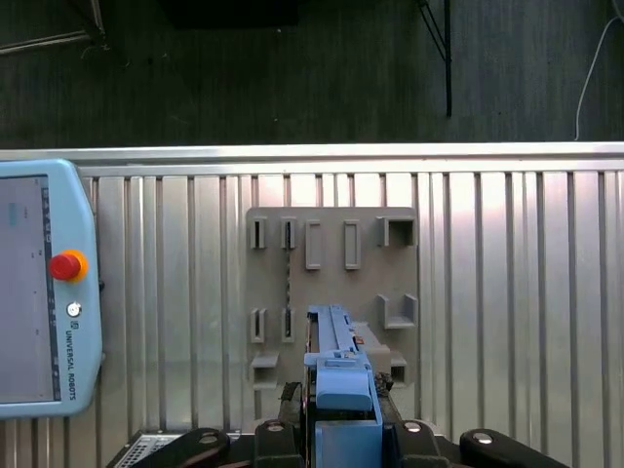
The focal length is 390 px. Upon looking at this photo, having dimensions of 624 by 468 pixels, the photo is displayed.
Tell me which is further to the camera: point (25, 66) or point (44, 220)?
point (25, 66)

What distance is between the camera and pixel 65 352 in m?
0.433

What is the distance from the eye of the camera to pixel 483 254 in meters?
0.481

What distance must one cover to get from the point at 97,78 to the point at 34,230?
1101 mm

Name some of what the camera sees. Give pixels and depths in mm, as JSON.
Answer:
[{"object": "grey fixture", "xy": [331, 283], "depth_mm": 468}, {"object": "disk", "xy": [340, 374], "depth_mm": 132}, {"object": "teach pendant", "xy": [44, 293], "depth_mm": 437}]

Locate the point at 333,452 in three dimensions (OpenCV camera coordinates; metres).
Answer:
(0.007, 0.064, 0.116)

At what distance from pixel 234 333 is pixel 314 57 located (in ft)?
3.665

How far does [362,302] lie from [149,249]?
26.9cm

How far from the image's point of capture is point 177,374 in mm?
473

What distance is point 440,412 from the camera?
48.0 centimetres

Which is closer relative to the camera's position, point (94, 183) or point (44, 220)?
point (44, 220)

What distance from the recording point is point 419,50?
1309mm

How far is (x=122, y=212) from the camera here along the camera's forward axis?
473mm

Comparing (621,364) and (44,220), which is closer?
(44,220)

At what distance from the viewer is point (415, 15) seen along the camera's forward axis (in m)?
1.309

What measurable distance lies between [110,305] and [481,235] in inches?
18.43

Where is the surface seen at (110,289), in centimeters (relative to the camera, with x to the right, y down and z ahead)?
(-24.6, 6.1, 47.3)

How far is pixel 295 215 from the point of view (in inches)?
18.40
